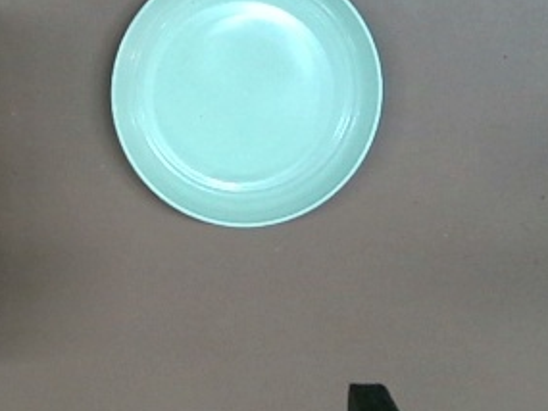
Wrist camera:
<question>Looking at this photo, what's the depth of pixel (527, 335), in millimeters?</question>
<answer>Around 653 mm</answer>
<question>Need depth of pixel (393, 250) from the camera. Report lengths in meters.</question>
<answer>Around 0.615 m</answer>
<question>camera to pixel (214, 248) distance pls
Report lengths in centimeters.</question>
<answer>Around 58.9 cm</answer>
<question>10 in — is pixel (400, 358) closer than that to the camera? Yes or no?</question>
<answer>No</answer>
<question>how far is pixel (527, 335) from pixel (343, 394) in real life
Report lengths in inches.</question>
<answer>Around 6.3 in</answer>
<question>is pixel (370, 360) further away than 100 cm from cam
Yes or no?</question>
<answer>No</answer>
